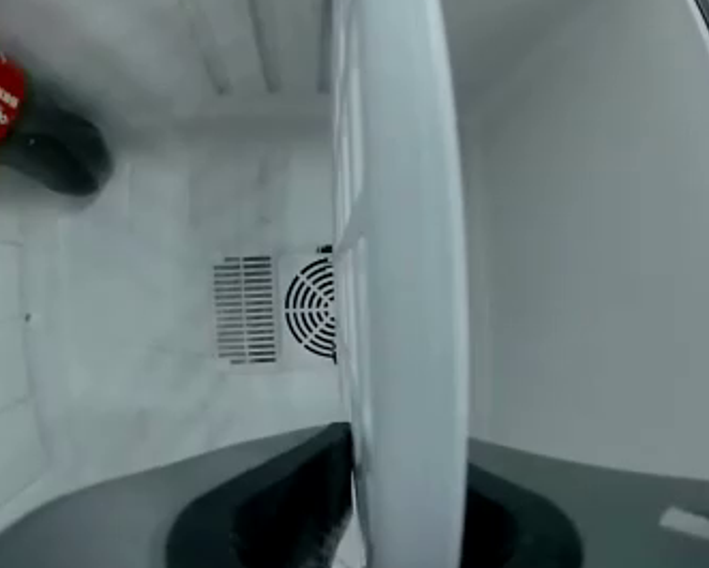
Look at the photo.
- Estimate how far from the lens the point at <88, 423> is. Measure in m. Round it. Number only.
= 0.23
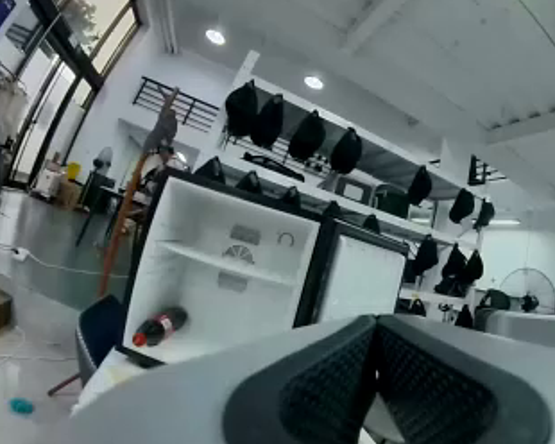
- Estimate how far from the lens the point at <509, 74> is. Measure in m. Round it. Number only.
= 1.44
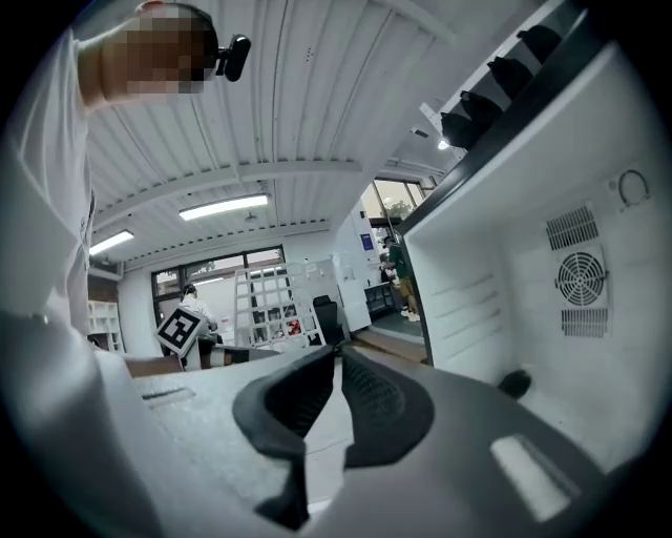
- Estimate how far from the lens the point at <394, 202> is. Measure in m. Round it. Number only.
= 4.81
